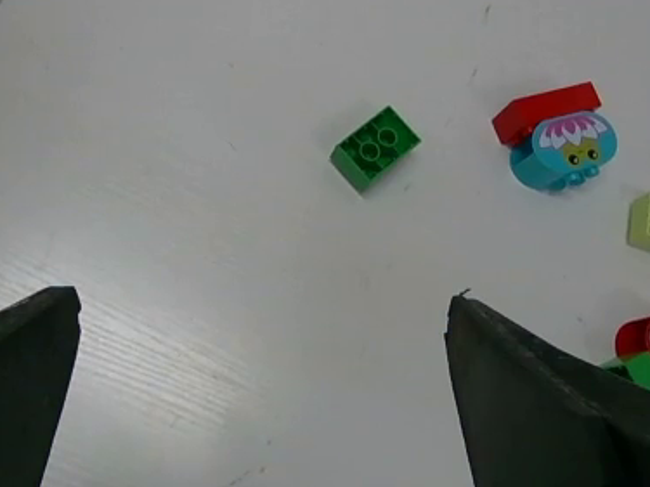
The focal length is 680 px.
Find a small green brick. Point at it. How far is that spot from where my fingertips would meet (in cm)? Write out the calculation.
Where the fingertips would meet: pixel (258, 309), depth: about 14.9 cm
Small green brick: pixel (364, 156), depth: about 43.0 cm
Ahead = object depth - fingertip depth = 43.0 - 14.9 = 28.1 cm
Right of the fingertips: about 5.6 cm
Down from the fingertips: about -6.5 cm
Distance = sqrt(ahead^2 + right^2 + down^2) = sqrt(28.1^2 + 5.6^2 + (-6.5)^2) = 29.4 cm
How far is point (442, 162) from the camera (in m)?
0.45
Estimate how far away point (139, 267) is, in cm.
40.1
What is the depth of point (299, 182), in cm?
43.3
